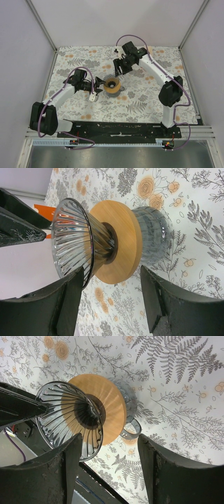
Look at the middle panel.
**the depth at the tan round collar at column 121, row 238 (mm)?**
about 172 mm

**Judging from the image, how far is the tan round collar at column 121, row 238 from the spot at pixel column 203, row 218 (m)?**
about 0.126 m

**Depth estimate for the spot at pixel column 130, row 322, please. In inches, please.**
about 12.7 in

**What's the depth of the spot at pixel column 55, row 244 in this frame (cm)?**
about 20.3 cm

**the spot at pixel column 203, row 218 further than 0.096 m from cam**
yes

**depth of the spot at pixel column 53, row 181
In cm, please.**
about 65.6 cm

